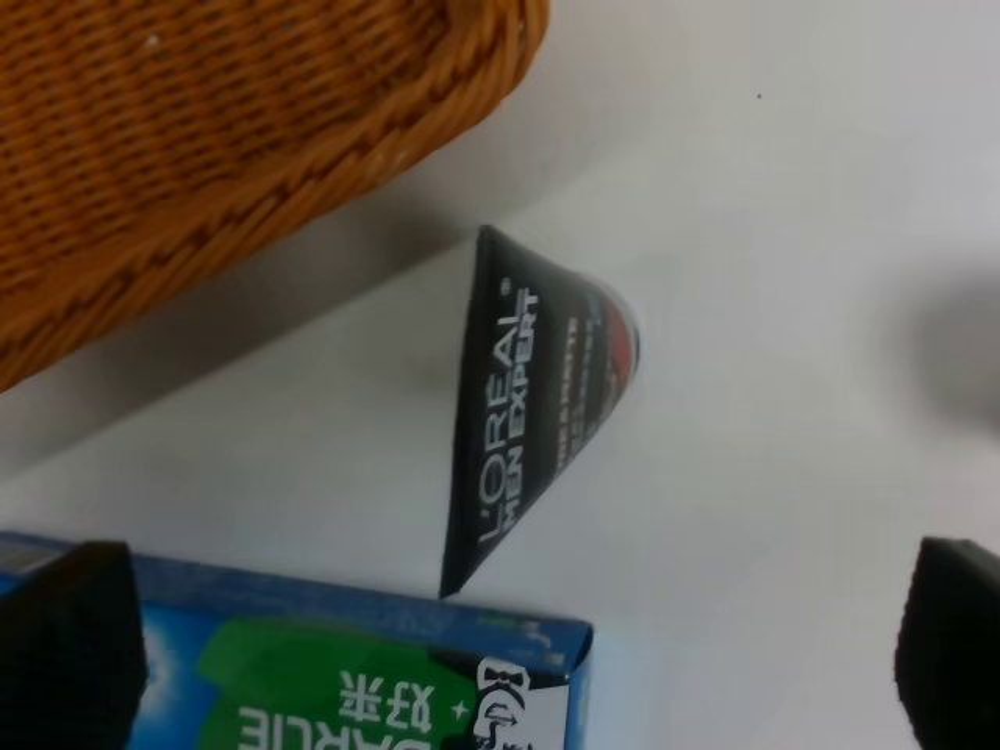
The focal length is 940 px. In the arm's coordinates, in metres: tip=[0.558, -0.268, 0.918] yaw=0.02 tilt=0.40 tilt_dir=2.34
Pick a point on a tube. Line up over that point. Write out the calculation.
Tube: pixel (525, 405)
Spot straight below the gripper: (678, 416)
Error right in the picture ≈ -0.025 m
Error up in the picture ≈ 0.016 m
Picture right, in the arm's axes = (cos(yaw), sin(yaw)) = (cos(0.02), sin(0.02)) = (1.000, 0.020)
Picture up, in the arm's axes = (-sin(yaw), cos(yaw)) = (-0.020, 1.000)
Move = error right × picture right + error up × picture up = -0.025 × (1.000, 0.020) + 0.016 × (-0.020, 1.000) = (-0.025, 0.015) m
New position = tip + move = (0.558, -0.268) + (-0.025, 0.015) = (0.533, -0.253) m
Distance to move = √((-0.025)² + 0.015²) = 0.029 m
Lined up before the move (within 0.02 m)? 0.029 ≥ 0.02, so no
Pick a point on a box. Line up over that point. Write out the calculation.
Box: pixel (344, 674)
Spot straight below the gripper: (678, 416)
Error right in the picture ≈ -0.102 m
Error up in the picture ≈ -0.080 m
Picture right, in the arm's axes = (cos(yaw), sin(yaw)) = (cos(0.02), sin(0.02)) = (1.000, 0.020)
Picture up, in the arm's axes = (-sin(yaw), cos(yaw)) = (-0.020, 1.000)
Move = error right × picture right + error up × picture up = -0.102 × (1.000, 0.020) + (-0.080) × (-0.020, 1.000) = (-0.100, -0.082) m
New position = tip + move = (0.558, -0.268) + (-0.100, -0.082) = (0.458, -0.350) m
Distance to move = √((-0.100)² + (-0.082)²) = 0.129 m
Lined up before the move (within 0.02 m)? 0.129 ≥ 0.02, so no
